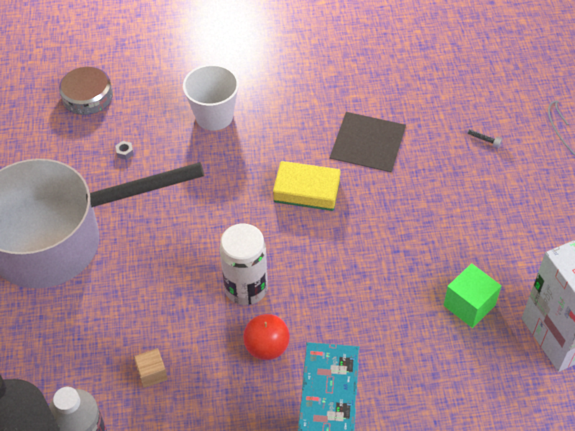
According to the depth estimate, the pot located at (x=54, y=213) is 1.52 meters from the camera.
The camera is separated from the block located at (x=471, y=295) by 1.37 meters.
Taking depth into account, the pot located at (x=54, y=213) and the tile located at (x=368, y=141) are 0.51 meters apart.
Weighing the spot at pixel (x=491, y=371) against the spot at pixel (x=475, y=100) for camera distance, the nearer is the spot at pixel (x=491, y=371).
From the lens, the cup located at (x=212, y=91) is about 1.64 meters away.
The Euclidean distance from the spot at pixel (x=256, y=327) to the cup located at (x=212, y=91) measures 0.47 meters.
